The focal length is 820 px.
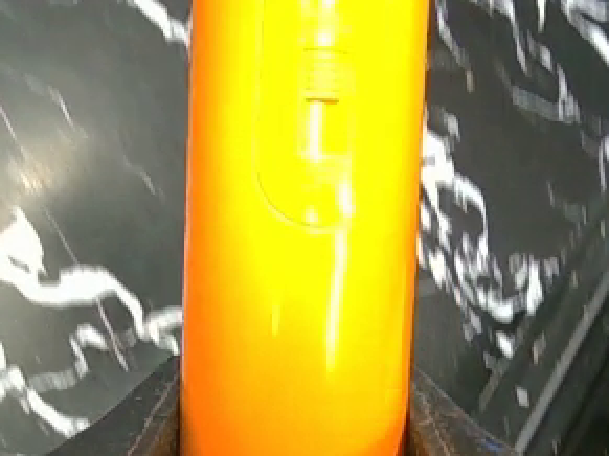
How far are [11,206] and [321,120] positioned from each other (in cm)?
24.1

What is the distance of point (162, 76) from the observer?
0.35 metres

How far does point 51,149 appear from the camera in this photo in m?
0.32

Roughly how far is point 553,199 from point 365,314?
331mm

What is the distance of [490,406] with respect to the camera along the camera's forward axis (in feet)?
1.23

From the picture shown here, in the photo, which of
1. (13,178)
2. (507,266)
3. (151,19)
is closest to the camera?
(13,178)

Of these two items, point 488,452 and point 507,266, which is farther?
point 507,266

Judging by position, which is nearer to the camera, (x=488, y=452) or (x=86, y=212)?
(x=488, y=452)

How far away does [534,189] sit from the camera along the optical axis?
0.41 meters

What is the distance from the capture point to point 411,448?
0.11m

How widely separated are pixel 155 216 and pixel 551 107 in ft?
0.71

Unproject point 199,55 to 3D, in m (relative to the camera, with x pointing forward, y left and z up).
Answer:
(0.108, 0.014, 0.022)

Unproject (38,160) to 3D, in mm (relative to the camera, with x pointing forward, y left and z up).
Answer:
(321, 104, 26)

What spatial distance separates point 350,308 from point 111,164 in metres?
0.25

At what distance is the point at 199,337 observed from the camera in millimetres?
107

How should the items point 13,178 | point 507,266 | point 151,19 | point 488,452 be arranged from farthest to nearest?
1. point 507,266
2. point 151,19
3. point 13,178
4. point 488,452

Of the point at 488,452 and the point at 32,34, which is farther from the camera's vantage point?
the point at 32,34

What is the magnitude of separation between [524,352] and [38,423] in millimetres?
222

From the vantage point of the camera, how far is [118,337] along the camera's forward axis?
31.7 centimetres

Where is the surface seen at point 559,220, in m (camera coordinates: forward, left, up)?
(0.411, -0.128, 0.003)

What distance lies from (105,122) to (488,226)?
0.602 ft

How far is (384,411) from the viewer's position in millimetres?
106

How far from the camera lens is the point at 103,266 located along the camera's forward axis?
1.054ft
